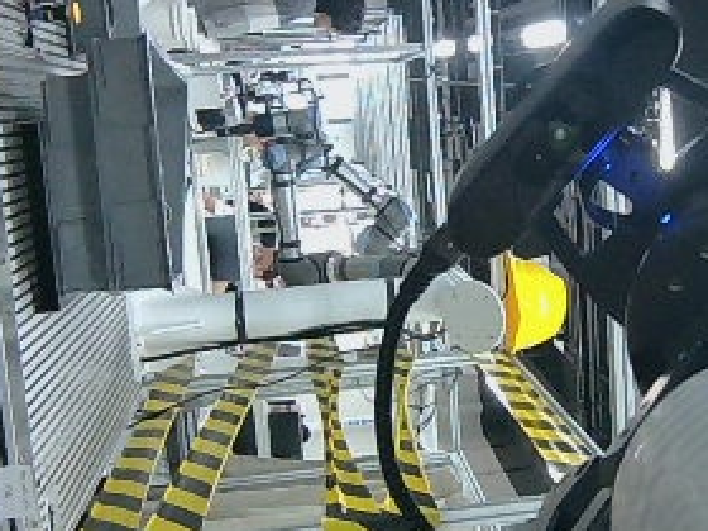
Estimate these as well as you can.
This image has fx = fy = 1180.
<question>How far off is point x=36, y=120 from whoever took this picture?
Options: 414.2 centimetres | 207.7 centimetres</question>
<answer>207.7 centimetres</answer>
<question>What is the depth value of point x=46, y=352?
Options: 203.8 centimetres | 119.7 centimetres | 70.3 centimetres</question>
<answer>203.8 centimetres</answer>
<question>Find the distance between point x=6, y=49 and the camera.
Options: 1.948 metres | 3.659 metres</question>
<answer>1.948 metres</answer>
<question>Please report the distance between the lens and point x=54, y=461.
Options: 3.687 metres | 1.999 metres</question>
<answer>1.999 metres</answer>
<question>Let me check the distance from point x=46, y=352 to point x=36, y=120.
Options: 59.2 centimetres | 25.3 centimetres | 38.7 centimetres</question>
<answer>38.7 centimetres</answer>
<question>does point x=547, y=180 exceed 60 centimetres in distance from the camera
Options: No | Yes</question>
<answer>No</answer>
